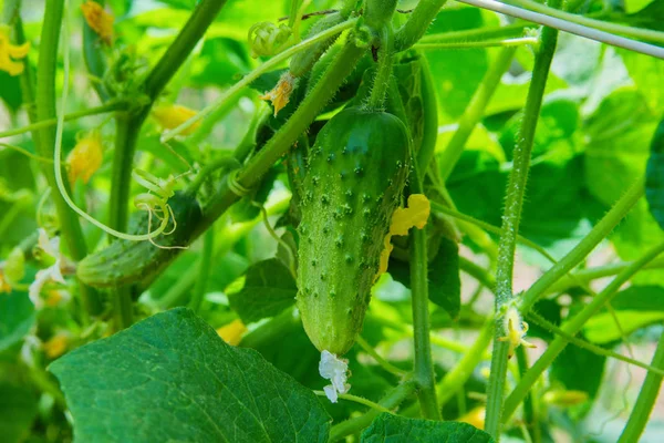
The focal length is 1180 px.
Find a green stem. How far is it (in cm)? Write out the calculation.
Location: (511, 226)
Opposite edges: (488, 432), (554, 0)
Size in the image = sqrt((554 - 488)^2 + (432 - 0)^2) = 437 px
Actual size ≈ 17.6 cm
Depth = focal length * actual size / size in the image = 1180 * 17.6 / 437 = 47.5 cm
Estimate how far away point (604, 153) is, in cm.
71.1
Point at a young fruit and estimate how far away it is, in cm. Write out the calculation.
Location: (346, 220)
Opposite edges: (322, 349), (369, 112)
Size in the image = sqrt((369 - 322)^2 + (349 - 112)^2) = 242 px
Actual size ≈ 8.9 cm
Depth = focal length * actual size / size in the image = 1180 * 8.9 / 242 = 43.4 cm
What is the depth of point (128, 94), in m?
0.52
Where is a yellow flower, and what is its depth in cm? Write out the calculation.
Location: (404, 225)
Opposite edges: (374, 280), (424, 195)
Size in the image = sqrt((424 - 374)^2 + (280 - 195)^2) = 99 px
Actual size ≈ 3.9 cm
Depth = focal length * actual size / size in the image = 1180 * 3.9 / 99 = 46.5 cm
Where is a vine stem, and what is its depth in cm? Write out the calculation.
Location: (421, 315)
Opposite edges: (414, 162), (429, 419)
Size in the image = sqrt((429 - 414)^2 + (419 - 162)^2) = 257 px
Actual size ≈ 10.2 cm
Depth = focal length * actual size / size in the image = 1180 * 10.2 / 257 = 46.8 cm
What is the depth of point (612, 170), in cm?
69.7
